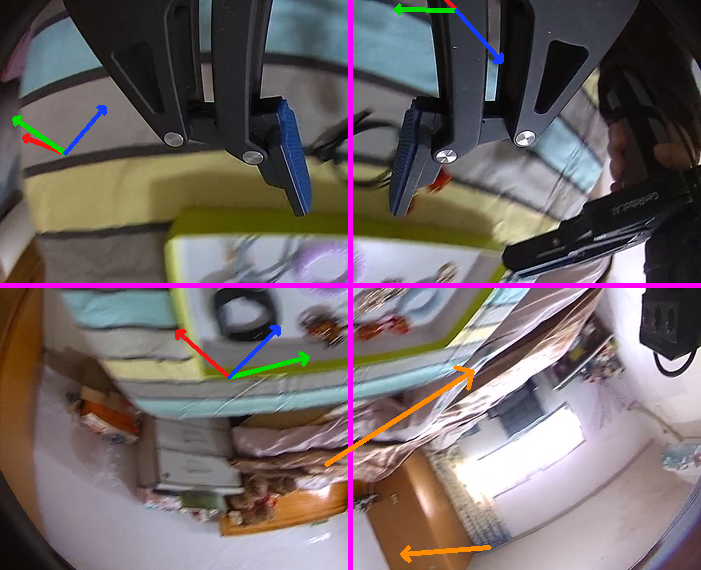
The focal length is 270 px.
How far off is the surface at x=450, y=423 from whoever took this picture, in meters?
1.63
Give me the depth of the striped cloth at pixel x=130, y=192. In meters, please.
0.12
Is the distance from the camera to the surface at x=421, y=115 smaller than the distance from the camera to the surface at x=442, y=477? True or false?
True
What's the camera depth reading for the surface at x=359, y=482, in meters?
1.85
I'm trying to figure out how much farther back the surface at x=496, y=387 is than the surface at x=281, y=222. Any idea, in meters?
1.07
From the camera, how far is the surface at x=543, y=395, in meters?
2.02
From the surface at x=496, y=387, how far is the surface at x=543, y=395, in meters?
1.53
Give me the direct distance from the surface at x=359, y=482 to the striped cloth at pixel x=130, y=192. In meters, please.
2.55
